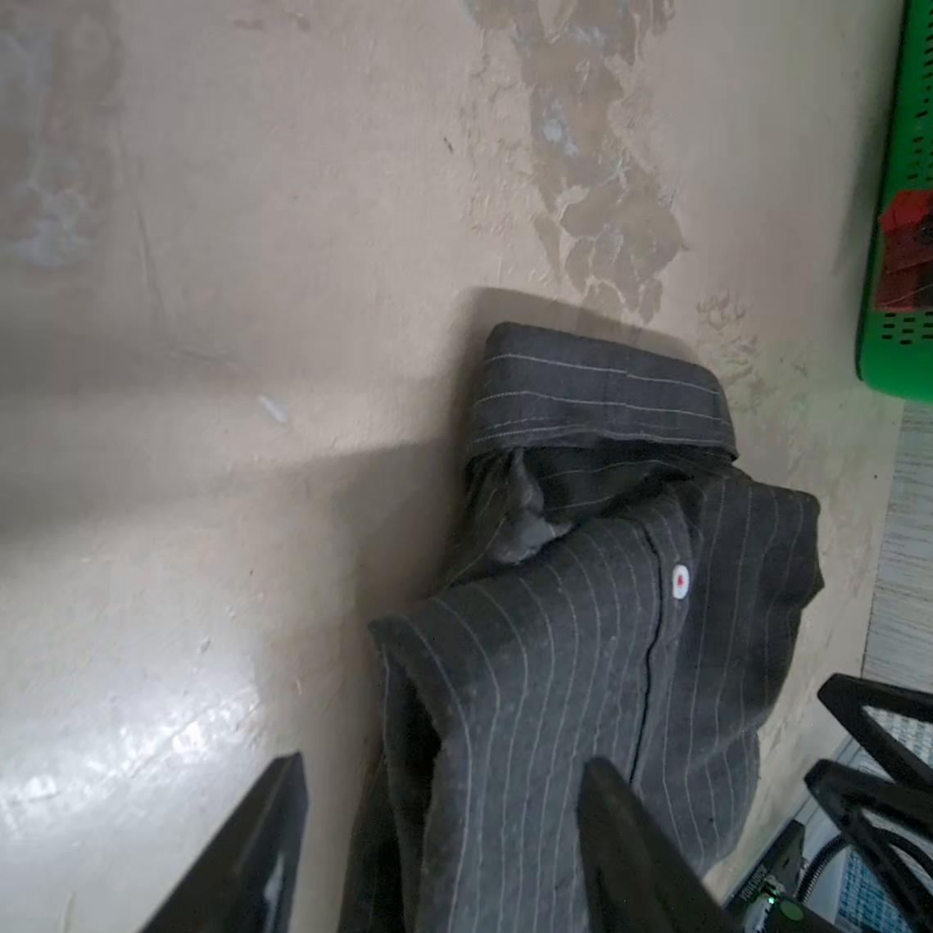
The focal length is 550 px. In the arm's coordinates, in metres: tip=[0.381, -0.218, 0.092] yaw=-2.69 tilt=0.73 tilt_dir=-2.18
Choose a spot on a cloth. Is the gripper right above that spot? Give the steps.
Cloth: at (605, 629)
Spot straight below the gripper: (265, 638)
Error right in the picture ≈ 0.087 m
Error up in the picture ≈ -0.004 m
Picture right, in the arm's axes = (cos(yaw), sin(yaw)) = (cos(-2.69), sin(-2.69)) = (-0.900, -0.436)
Picture up, in the arm's axes = (-sin(yaw), cos(yaw)) = (0.436, -0.900)
Move = error right * picture right + error up * picture up = 0.087 * (-0.900, -0.436) + (-0.004) * (0.436, -0.900) = (-0.080, -0.034) m
Target = tip + move = (0.381, -0.218) + (-0.080, -0.034) = (0.301, -0.252) m
Distance to move = sqrt((-0.080)^2 + (-0.034)^2) = 0.087 m
Lined up (within 0.02 m)? 0.087 >= 0.02, so no
